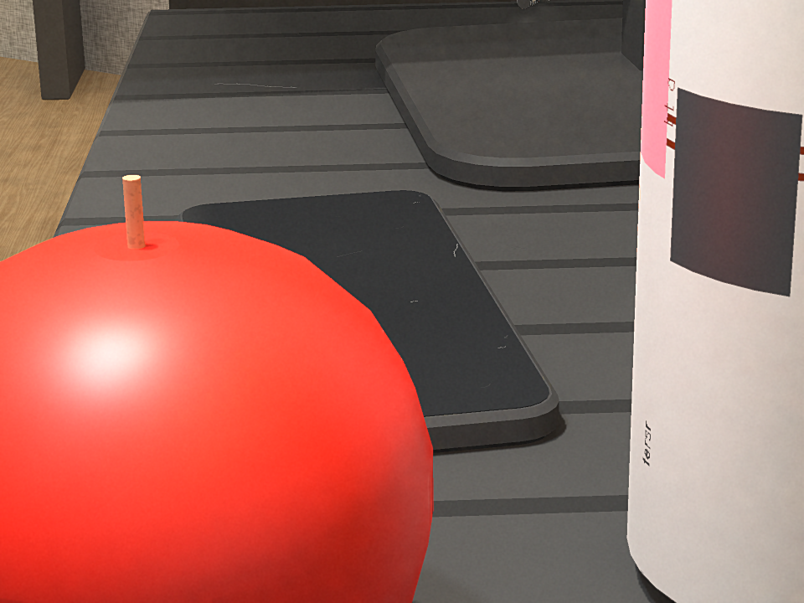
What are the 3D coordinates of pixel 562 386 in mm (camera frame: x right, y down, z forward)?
(35, 19, 396)

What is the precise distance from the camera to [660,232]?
0.935ft

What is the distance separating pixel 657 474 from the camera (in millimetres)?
298

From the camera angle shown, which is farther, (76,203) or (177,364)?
(76,203)

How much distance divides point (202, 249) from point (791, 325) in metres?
0.088

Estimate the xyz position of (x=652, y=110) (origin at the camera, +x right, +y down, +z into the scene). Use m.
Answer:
(0.039, -0.030, 0.283)

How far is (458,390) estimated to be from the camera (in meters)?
0.375

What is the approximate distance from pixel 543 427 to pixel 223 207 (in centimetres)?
15.0

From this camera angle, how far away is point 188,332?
24.0cm

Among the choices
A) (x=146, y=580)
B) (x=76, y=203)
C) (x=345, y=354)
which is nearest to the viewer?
(x=146, y=580)

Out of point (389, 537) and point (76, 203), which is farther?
point (76, 203)

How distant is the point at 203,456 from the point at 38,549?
0.95 inches

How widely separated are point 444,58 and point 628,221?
0.153 m

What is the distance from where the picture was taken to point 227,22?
72.8cm

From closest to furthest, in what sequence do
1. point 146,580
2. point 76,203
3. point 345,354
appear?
point 146,580, point 345,354, point 76,203

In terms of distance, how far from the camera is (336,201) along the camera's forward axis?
490mm

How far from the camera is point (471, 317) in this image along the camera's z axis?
41.2 cm

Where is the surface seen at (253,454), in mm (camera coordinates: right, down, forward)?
(-19, 20, 235)

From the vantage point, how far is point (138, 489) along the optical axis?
230 mm

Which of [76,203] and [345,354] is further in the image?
[76,203]

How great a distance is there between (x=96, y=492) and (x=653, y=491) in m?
0.107

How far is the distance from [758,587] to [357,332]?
0.081 m

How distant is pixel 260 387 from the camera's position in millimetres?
238
